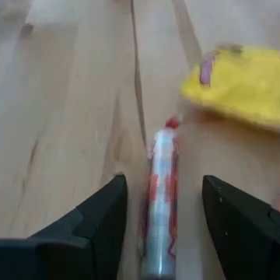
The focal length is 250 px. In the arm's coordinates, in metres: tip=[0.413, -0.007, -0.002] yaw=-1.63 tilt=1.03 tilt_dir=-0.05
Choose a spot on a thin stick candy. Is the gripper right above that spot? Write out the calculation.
Thin stick candy: pixel (159, 197)
Going straight down, the gripper lands at: (166, 186)
Error right in the image ≈ -0.004 m
Error up in the image ≈ -0.010 m
Image right, in the arm's axes = (cos(yaw), sin(yaw)) = (cos(-1.63), sin(-1.63)) = (-0.059, -0.998)
Image up, in the arm's axes = (-sin(yaw), cos(yaw)) = (0.998, -0.059)
Move = error right × image right + error up × image up = -0.004 × (-0.059, -0.998) + (-0.010) × (0.998, -0.059) = (-0.010, 0.005) m
New position = tip + move = (0.413, -0.007) + (-0.010, 0.005) = (0.403, -0.002) m
Distance to move = √((-0.010)² + 0.005²) = 0.011 m
Lined up (within 0.02 m)? 0.011 < 0.02, so yes
